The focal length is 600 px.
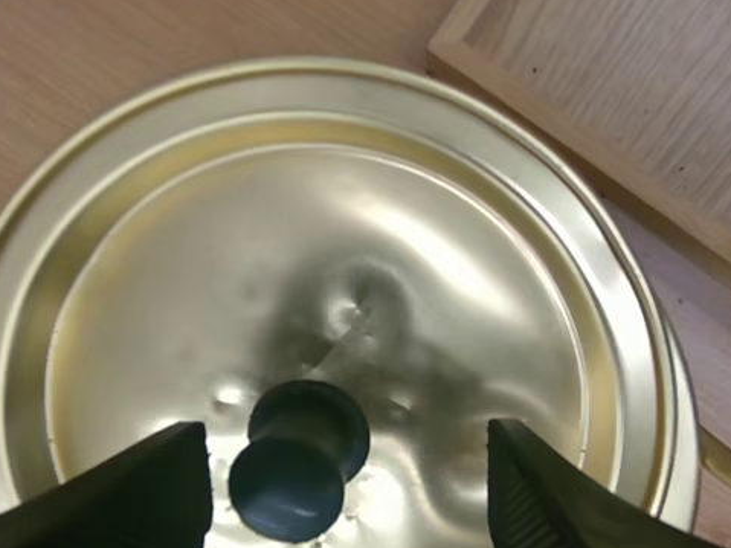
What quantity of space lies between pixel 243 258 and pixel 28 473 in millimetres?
75

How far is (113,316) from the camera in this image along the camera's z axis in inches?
5.79

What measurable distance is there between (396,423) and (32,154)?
0.177 m

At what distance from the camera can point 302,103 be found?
5.08 inches

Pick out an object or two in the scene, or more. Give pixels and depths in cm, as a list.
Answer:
- little black knob (295, 463): 11.4 cm
- lid (431, 269): 13.8 cm

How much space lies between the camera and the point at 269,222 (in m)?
0.141

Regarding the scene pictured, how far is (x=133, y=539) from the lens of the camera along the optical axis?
3.84 inches

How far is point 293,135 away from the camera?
134 millimetres

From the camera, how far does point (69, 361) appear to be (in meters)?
0.149

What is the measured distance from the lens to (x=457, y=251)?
13.7 cm

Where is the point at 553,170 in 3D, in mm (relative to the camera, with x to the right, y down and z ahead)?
(41, -22, 127)

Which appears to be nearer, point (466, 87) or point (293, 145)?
point (293, 145)

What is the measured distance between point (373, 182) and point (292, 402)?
0.052 metres

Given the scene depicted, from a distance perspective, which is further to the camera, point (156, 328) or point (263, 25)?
point (263, 25)

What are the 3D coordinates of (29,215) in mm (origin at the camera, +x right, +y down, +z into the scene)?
(-76, -13, 140)

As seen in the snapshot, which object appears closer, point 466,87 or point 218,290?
point 218,290

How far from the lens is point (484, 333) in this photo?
0.139m

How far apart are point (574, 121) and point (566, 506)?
14.5cm
